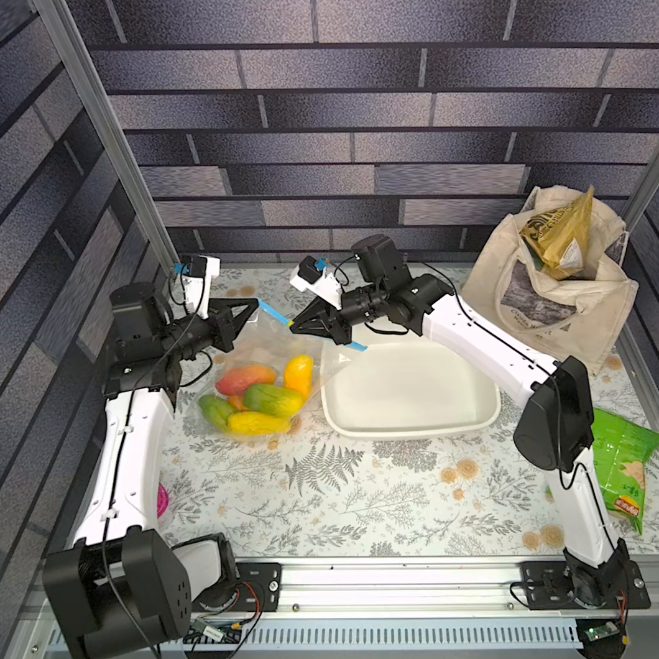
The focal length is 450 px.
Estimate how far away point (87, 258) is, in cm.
90.2
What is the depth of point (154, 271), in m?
1.209
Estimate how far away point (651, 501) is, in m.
0.846
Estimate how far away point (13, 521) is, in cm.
71.4
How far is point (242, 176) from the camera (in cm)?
106.6
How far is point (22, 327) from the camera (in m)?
0.729
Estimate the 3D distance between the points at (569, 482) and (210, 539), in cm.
51.2
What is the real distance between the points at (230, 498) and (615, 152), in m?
1.099
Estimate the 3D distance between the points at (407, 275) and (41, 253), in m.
0.624
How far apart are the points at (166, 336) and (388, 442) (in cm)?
49.2
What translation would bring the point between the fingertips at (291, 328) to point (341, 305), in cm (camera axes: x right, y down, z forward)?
8.8, -4.0, -5.0
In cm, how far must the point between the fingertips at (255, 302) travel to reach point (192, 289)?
11.8
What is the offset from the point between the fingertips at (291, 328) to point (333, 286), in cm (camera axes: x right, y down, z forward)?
7.7, -6.9, -6.3
